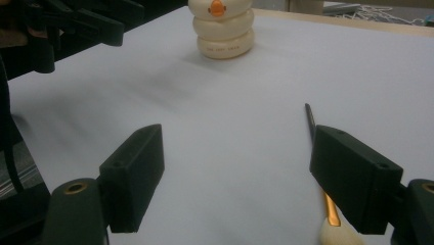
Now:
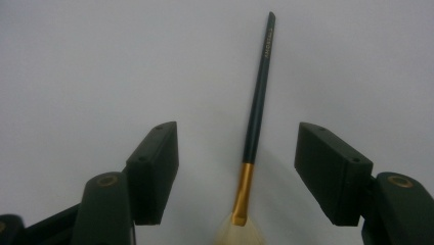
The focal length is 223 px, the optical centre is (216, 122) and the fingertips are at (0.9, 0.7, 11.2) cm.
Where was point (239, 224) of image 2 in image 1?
[336, 224]
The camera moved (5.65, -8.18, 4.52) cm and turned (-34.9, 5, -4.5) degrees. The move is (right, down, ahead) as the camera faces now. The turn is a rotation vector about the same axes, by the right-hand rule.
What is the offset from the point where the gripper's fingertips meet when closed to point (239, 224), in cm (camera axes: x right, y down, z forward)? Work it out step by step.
Same point in image 1: (336, 224)
Lens distortion: small
Without the rotation = (336, 224) rotated by (34.9, -5, 4.5) degrees = (301, 88)
Parallax in y = 88 - 224 = -136 px
Pixels from centre = 88 - 122 = -34 px
Depth = (focal length * move down - pixels from centre * move ahead) / parallax = (223 * (-8.18) - (-34) * 4.52) / (-136) = (-1824.14 - (-153.68)) / (-136) = -1670.46 / (-136) = 12.3 cm
Right of the camera = (x - centre x) * depth / focal length = (239 - 216) * 12.3 / 223 = 1.3 cm
Down from the camera = (y - centre y) * depth / focal length = (224 - 122) * 12.3 / 223 = 5.6 cm
Offset = (right, down, depth) - fingertips = (1.3, 5.6, 12.3) - (0.9, 0.7, 11.2) = (0.4, 4.9, 1.1) cm
Would closing now pinch that exact spot? no
